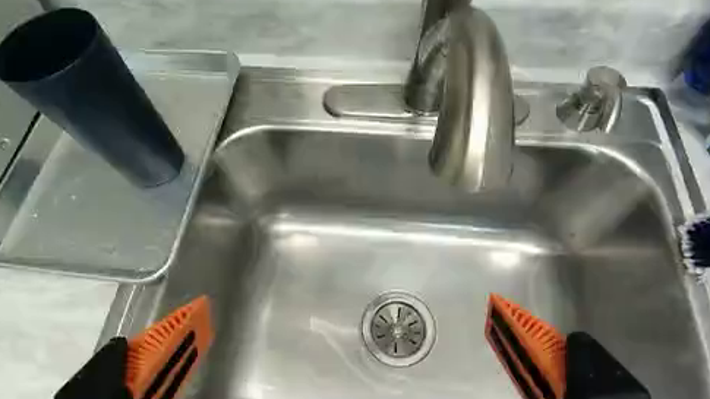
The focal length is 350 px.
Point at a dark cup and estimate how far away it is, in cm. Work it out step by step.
Location: (95, 97)
Opposite edges: (69, 133), (126, 65)
Apparent span = sqrt((126 - 69)^2 + (133 - 65)^2) = 89 px
True span ≈ 8.1 cm
Depth = focal length * true span / apparent span = 350 * 8.1 / 89 = 31.9 cm
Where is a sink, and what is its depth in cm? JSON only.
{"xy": [290, 341], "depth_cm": 54.1}
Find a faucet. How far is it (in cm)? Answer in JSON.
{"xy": [473, 94], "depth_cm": 20.3}
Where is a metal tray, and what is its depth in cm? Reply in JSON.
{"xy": [69, 222], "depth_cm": 40.0}
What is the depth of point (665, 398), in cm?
35.2
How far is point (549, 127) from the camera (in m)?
0.437
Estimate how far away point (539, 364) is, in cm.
13.1
